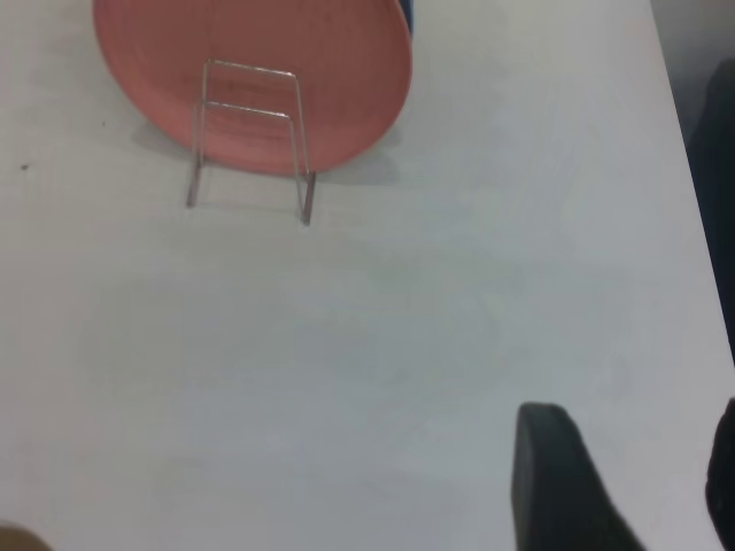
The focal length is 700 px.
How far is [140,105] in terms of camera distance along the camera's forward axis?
0.492 metres

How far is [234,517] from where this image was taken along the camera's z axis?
402mm

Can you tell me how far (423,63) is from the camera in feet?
2.011

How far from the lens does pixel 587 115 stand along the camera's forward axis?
0.604 m

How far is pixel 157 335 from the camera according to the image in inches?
17.82

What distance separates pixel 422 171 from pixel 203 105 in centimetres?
17.2

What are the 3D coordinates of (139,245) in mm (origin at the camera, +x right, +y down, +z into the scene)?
(-153, -25, 485)

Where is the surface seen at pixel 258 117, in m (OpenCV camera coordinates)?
(-0.075, -0.121, 0.517)

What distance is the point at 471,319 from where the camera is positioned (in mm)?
487

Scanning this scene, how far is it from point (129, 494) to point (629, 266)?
38.0 centimetres

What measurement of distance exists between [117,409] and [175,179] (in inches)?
7.04

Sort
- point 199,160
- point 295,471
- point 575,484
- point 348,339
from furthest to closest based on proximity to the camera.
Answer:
point 199,160 → point 348,339 → point 295,471 → point 575,484

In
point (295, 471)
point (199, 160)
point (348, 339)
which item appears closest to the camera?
point (295, 471)

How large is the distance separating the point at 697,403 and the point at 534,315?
4.75 inches

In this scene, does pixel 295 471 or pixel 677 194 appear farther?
pixel 677 194

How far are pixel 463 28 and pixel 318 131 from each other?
0.716 ft

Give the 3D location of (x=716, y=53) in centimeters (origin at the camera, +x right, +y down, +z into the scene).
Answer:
(40.4, -26.1, 80.3)

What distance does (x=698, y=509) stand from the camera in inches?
17.18

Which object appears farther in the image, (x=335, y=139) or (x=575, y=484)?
(x=335, y=139)

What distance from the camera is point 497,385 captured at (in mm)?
464

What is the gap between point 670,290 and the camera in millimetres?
519

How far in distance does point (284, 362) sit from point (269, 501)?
88 mm

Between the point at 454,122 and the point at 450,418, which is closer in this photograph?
the point at 450,418
